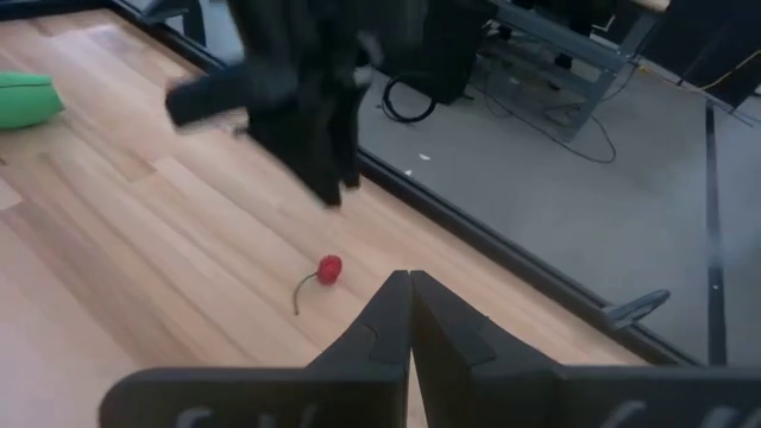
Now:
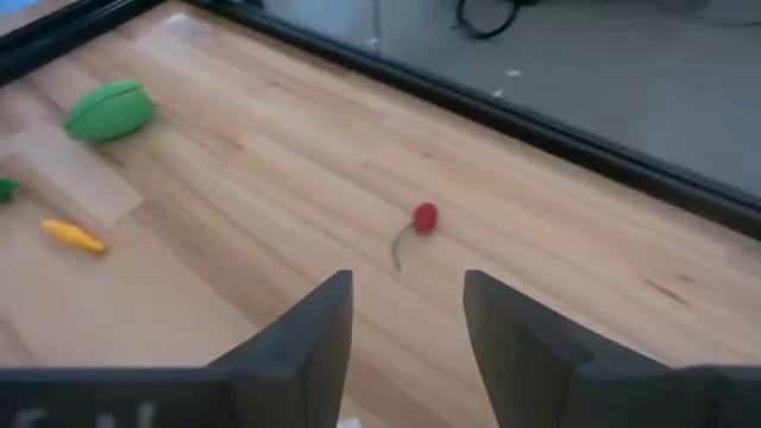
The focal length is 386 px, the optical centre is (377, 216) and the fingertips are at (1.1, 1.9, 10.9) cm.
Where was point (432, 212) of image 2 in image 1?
[337, 265]
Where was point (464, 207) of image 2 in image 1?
[364, 264]
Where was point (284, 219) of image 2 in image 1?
[185, 248]
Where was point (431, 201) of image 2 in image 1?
[336, 254]
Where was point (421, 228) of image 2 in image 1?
[324, 278]
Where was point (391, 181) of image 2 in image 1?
[302, 230]
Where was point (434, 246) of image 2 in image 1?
[332, 295]
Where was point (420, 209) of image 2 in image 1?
[325, 261]
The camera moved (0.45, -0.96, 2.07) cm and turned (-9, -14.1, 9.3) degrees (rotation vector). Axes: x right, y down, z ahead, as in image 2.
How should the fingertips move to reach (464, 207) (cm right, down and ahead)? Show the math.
In image 1: (364, 264)
Lens distortion: small
Without the rotation = (364, 264) rotated by (9, 14.1, -9.3) degrees = (463, 197)
Parallax in y = 197 - 207 = -10 px
Pixels from centre = 197 - 216 = -19 px
Depth = (focal length · move down - pixels from centre · move ahead) / parallax = (386 · (-0.96) - (-19) · 2.07) / (-10) = (-370.56 - (-39.33)) / (-10) = -331.23 / (-10) = 33.1 cm
Right of the camera = (x - centre x) · depth / focal length = (464 - 377) · 33.1 / 386 = 7.5 cm
Down from the camera = (y - centre y) · depth / focal length = (207 - 216) · 33.1 / 386 = -0.8 cm
From the fingertips = (right, down, depth) - fingertips = (7.5, -0.8, 33.1) - (1.1, 1.9, 10.9) = (6.4, -2.7, 22.2) cm
Would the fingertips close on that exact spot? no
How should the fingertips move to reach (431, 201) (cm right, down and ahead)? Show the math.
In image 1: (336, 254)
Lens distortion: small
Without the rotation = (336, 254) rotated by (9, 14.1, -9.3) degrees = (433, 192)
Parallax in y = 192 - 201 = -9 px, too small to triangulate
Depth by eye ≈ 33.7 cm
Right of the camera = (x - centre x) · depth / focal length = (431 - 377) · 33.7 / 386 = 4.7 cm
Down from the camera = (y - centre y) · depth / focal length = (201 - 216) · 33.7 / 386 = -1.3 cm
From the fingertips = (right, down, depth) - fingertips = (4.7, -1.3, 33.7) - (1.1, 1.9, 10.9) = (3.6, -3.2, 22.8) cm
Would the fingertips close on that exact spot? no
